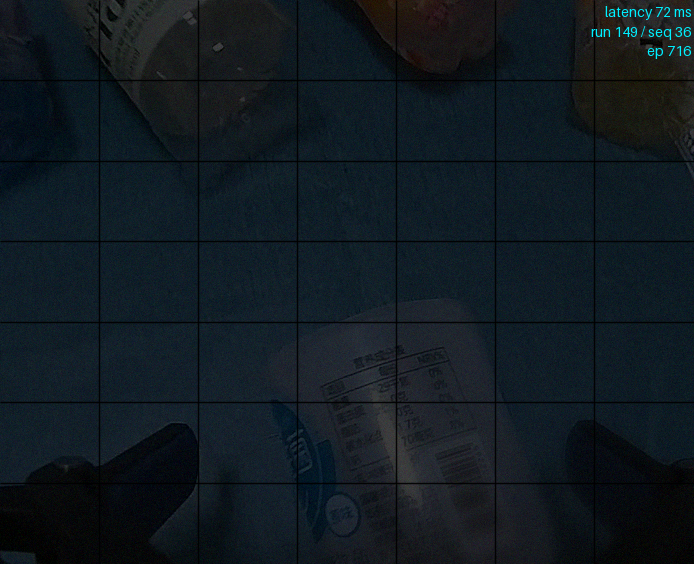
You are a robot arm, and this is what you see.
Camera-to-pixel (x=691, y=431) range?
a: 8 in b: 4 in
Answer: a
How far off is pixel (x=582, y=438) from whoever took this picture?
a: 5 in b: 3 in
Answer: a
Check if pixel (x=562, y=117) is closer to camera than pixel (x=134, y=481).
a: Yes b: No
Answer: b
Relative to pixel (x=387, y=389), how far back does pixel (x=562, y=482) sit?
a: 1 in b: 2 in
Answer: b
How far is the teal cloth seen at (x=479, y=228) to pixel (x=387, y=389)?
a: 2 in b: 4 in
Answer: b
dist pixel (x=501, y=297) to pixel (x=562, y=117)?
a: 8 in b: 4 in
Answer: b
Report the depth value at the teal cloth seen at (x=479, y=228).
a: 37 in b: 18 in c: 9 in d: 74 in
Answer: c
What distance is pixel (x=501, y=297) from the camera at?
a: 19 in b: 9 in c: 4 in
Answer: b
